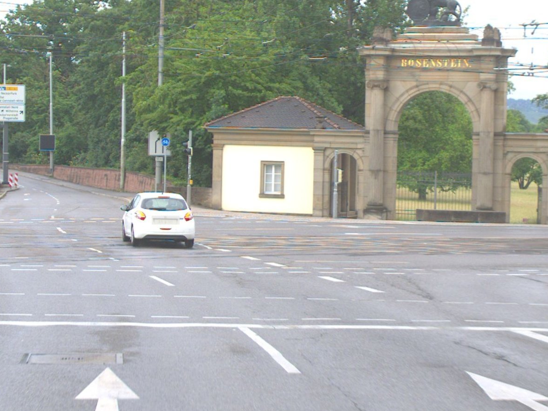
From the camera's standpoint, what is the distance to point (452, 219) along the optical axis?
63.9 metres

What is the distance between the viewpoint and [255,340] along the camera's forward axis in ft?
58.7

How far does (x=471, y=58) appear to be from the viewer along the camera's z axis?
71.9 meters

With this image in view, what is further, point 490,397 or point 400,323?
point 400,323

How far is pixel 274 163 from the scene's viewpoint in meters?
77.2

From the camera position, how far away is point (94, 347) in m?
16.7

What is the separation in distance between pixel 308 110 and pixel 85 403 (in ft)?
218

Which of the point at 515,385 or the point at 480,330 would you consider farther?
the point at 480,330

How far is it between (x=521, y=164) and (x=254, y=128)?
13246mm

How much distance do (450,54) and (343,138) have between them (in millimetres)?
6373

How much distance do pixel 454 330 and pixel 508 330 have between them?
724 millimetres

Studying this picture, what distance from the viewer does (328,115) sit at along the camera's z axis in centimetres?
7726

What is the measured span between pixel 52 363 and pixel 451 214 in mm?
49837

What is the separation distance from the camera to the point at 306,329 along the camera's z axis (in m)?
19.9

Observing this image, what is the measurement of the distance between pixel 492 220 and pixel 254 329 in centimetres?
4611

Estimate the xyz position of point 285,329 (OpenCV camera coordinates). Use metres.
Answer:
(0.14, 1.53, 19.83)

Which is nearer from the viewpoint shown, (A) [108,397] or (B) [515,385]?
(A) [108,397]

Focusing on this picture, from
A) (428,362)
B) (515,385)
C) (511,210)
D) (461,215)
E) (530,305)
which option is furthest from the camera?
(511,210)

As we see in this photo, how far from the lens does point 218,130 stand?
254 ft

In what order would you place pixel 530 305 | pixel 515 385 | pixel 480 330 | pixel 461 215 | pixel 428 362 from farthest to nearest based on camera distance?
pixel 461 215
pixel 530 305
pixel 480 330
pixel 428 362
pixel 515 385

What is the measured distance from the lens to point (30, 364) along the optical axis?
14840 millimetres

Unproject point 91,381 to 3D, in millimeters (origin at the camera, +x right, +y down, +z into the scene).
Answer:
(-1560, 1495, 13565)

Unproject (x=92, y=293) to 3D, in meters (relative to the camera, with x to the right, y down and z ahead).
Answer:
(-2.94, 1.42, 25.71)
